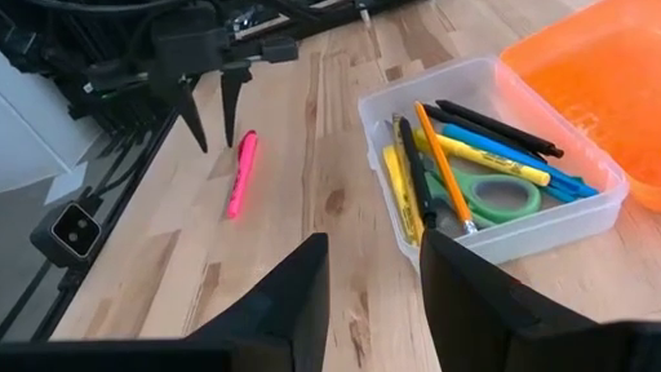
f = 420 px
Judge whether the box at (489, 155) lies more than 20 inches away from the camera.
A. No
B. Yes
A
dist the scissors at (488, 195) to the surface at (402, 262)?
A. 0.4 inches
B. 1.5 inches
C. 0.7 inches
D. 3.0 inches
D
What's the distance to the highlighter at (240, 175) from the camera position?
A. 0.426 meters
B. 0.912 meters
A
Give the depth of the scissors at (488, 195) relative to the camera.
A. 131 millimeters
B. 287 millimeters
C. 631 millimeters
B
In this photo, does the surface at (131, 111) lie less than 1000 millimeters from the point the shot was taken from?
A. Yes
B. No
B
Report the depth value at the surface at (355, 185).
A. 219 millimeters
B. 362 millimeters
B
